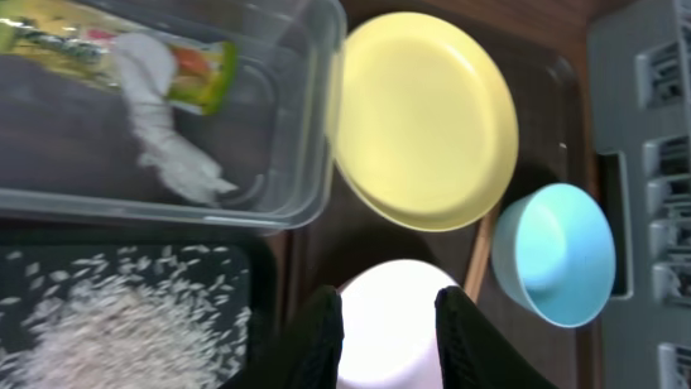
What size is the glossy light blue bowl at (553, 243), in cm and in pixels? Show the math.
Actual size ≈ 12.0 cm
Edges: (526, 197), (588, 322)
Size in the image = √((588 − 526)² + (322 − 197)²) = 140 px
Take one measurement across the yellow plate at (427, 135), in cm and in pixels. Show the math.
Actual size ≈ 18.6 cm
Edges: (417, 229), (439, 19)
Size in the image = √((439 − 417)² + (229 − 19)²) = 211 px
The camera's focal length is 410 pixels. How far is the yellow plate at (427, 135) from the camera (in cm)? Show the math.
Depth = focal length × actual size ÷ size in the image = 410 × 18.6 ÷ 211 = 36.1 cm
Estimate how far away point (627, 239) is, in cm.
41.4
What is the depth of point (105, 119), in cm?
25.5
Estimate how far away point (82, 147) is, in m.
0.248
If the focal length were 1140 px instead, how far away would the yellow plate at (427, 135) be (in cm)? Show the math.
Depth = focal length × actual size ÷ size in the image = 1140 × 18.6 ÷ 211 = 100.5 cm
